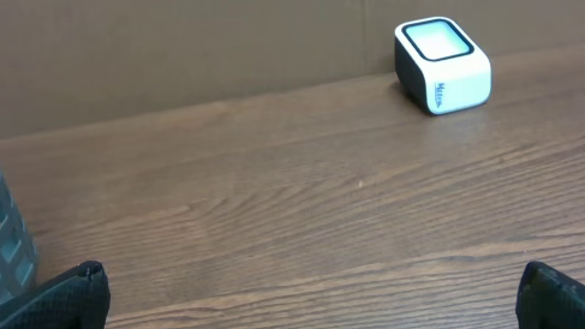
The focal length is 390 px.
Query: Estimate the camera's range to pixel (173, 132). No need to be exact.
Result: 55 centimeters.
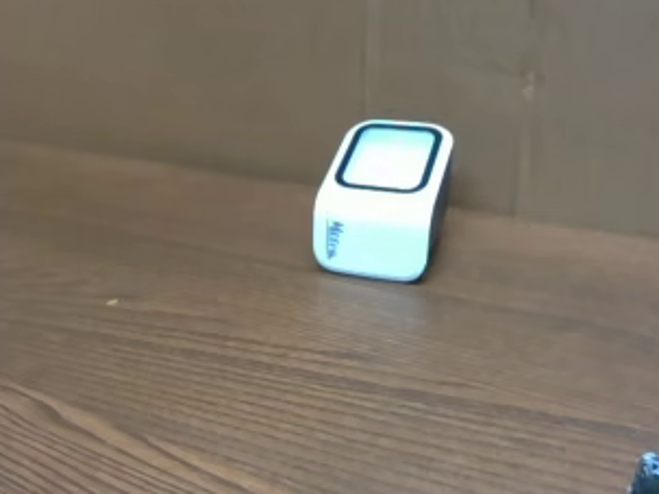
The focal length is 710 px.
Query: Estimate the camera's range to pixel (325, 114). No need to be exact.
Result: 69 centimeters.
